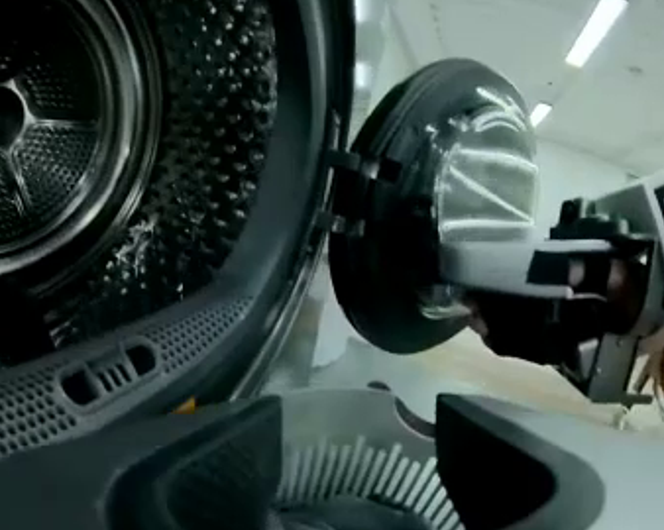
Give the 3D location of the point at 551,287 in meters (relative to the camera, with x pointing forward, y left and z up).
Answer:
(0.139, -0.120, -0.013)

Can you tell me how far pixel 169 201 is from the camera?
0.51 metres

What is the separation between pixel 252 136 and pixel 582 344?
47.5 cm

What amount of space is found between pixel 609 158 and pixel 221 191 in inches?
269.14

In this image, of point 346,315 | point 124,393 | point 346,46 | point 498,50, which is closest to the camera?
point 124,393

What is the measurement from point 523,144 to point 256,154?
16.76 inches

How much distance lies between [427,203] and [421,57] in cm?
418.7

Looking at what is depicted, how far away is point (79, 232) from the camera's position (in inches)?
18.19

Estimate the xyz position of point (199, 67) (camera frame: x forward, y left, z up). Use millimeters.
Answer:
(422, 227, 328)

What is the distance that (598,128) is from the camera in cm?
354.4

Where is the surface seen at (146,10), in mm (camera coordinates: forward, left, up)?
(378, 336, 441)

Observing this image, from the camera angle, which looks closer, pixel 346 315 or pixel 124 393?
pixel 124 393

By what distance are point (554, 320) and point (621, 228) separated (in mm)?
76

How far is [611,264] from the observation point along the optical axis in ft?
0.44

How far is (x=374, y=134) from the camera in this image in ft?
0.97

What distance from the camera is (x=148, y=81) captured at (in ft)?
1.53

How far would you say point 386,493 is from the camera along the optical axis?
0.30m

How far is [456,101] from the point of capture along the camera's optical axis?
0.31 metres

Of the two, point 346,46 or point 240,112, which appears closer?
point 346,46

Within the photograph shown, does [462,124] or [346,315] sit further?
[346,315]

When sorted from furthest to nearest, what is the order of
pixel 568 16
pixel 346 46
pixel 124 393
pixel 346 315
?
pixel 568 16
pixel 346 315
pixel 346 46
pixel 124 393

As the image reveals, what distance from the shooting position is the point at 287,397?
26.0cm

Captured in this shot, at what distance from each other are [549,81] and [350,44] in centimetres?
456.9
